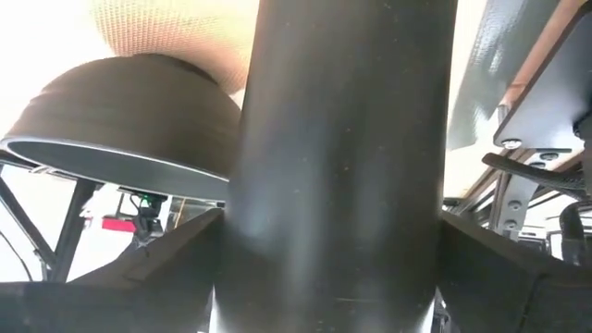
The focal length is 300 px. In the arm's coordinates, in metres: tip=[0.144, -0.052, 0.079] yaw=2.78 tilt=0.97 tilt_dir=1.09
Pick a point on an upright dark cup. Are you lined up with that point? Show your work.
Upright dark cup: at (333, 166)
Going straight down, the gripper lands at: (352, 3)
Gap right in the picture ≈ -0.002 m
Gap up in the picture ≈ 0.037 m, ignoring height (the point only appears below the landing spot because of the viewpoint)
Picture right, in the arm's axes = (cos(yaw), sin(yaw)) = (cos(2.78), sin(2.78)) = (-0.935, 0.354)
Picture up, in the arm's axes = (-sin(yaw), cos(yaw)) = (-0.354, -0.935)
Move = gap right · picture right + gap up · picture up = -0.002 · (-0.935, 0.354) + 0.037 · (-0.354, -0.935) = (-0.011, -0.035) m
Goal = tip + move = (0.144, -0.052) + (-0.011, -0.035) = (0.133, -0.087) m
Distance to move = √((-0.011)² + (-0.035)²) = 0.037 m
Lined up (within 0.02 m)? 0.037 ≥ 0.02, so no
